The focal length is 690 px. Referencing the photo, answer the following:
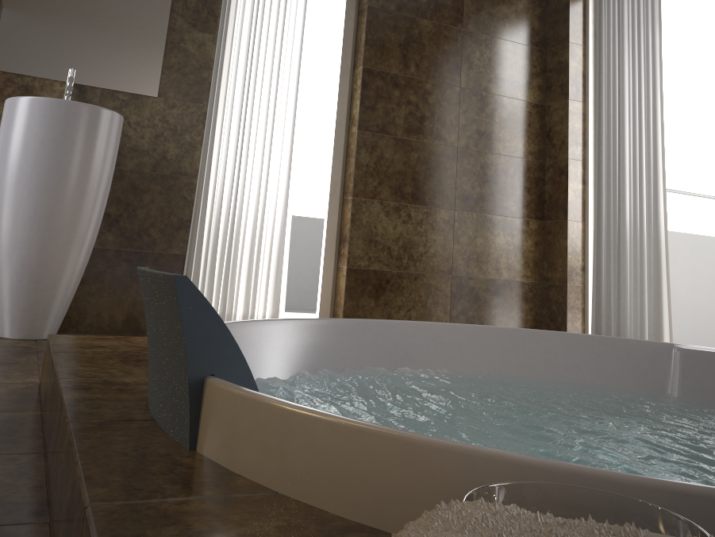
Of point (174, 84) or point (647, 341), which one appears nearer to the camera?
point (647, 341)

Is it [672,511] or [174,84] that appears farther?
[174,84]

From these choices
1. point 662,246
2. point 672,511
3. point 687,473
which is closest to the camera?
point 672,511

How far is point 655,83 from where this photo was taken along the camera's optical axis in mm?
3330

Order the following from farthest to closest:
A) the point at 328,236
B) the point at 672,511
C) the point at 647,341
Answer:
1. the point at 328,236
2. the point at 647,341
3. the point at 672,511

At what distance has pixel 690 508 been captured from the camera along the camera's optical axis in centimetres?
60

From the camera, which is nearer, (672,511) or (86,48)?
(672,511)

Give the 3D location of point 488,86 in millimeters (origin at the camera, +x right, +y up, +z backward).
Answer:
(781, 1059, -3951)

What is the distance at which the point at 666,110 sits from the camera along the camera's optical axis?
3947 mm

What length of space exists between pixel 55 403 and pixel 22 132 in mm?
1662

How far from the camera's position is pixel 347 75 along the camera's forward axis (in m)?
3.67

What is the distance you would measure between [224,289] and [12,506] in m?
2.24

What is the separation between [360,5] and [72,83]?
1.62m

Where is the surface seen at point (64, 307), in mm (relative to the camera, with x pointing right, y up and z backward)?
(-1137, -144, -2773)

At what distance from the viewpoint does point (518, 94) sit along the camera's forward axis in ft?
13.3

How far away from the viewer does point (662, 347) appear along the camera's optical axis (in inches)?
85.7

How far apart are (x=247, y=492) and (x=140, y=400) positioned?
46cm

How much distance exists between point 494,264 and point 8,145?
101 inches

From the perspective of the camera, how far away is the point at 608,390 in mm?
2051

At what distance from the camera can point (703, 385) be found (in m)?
2.02

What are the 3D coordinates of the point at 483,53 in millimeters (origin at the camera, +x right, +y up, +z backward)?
(758, 1261, -3933)

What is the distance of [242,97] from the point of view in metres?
3.27

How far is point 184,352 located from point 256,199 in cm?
247
